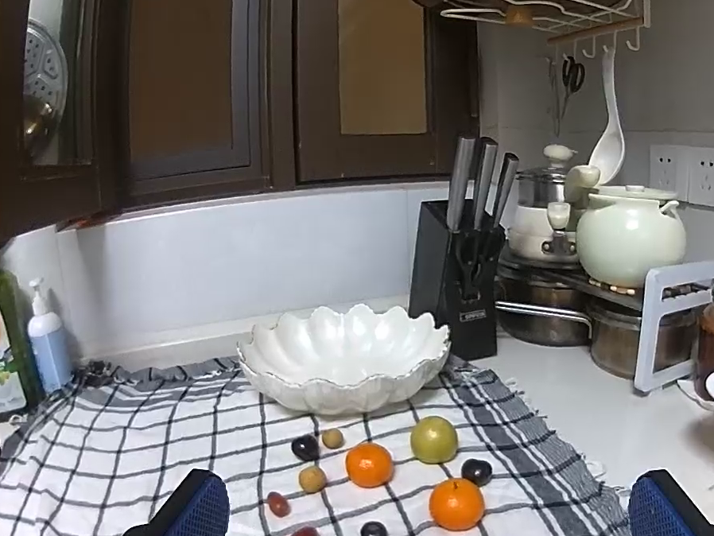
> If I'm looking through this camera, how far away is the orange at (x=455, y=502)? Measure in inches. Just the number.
15.0
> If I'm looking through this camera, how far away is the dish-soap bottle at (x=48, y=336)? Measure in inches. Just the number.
22.2
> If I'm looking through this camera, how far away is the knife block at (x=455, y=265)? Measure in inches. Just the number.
26.8
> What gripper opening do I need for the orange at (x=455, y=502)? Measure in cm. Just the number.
4.4
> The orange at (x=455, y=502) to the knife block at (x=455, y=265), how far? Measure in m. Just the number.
0.376
